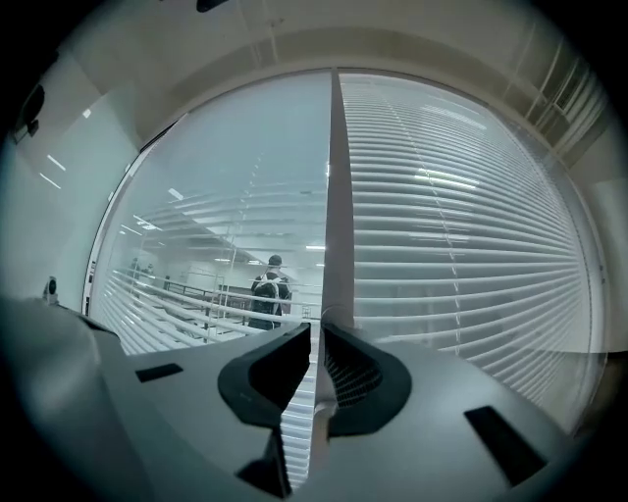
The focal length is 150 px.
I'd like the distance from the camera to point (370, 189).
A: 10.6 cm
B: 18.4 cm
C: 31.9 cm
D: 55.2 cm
B
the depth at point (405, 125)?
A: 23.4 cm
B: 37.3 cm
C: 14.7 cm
A
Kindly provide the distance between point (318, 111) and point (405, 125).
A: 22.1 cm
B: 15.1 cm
A
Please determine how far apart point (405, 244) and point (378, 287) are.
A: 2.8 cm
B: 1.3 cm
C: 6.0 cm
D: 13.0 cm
C
